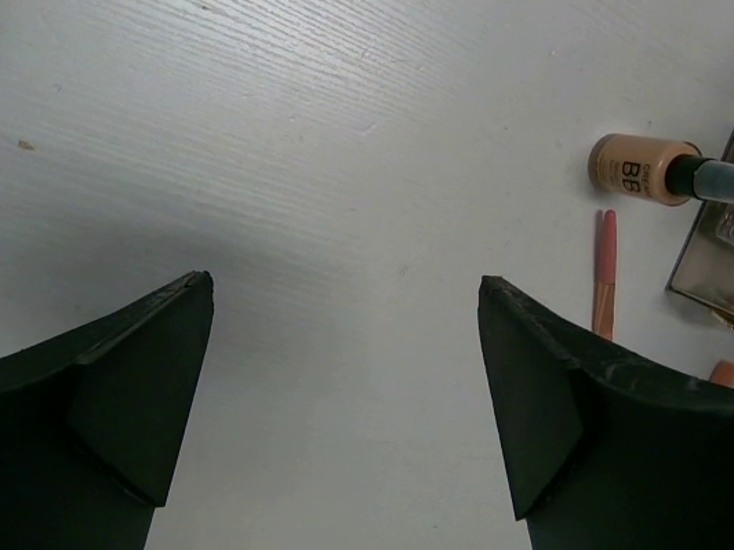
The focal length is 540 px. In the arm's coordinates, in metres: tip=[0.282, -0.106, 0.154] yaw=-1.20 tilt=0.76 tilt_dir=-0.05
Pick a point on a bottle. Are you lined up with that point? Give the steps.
Bottle: pixel (642, 168)
Spot straight below the gripper: (254, 203)
Gap right in the picture ≈ 0.207 m
Gap up in the picture ≈ 0.015 m
Picture right, in the arm's axes = (cos(yaw), sin(yaw)) = (cos(-1.20), sin(-1.20)) = (0.362, -0.932)
Picture up, in the arm's axes = (-sin(yaw), cos(yaw)) = (0.932, 0.362)
Move = gap right × picture right + gap up × picture up = 0.207 × (0.362, -0.932) + 0.015 × (0.932, 0.362) = (0.089, -0.187) m
Goal = tip + move = (0.282, -0.106) + (0.089, -0.187) = (0.371, -0.293) m
Length of the move = √(0.089² + (-0.187)²) = 0.207 m
Lined up (within 0.02 m)? 0.207 ≥ 0.02, so no
